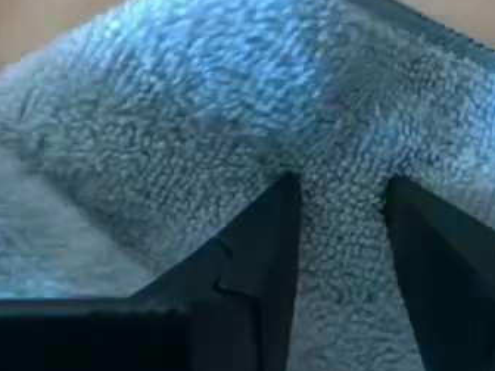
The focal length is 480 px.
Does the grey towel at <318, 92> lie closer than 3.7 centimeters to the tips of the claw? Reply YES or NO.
YES
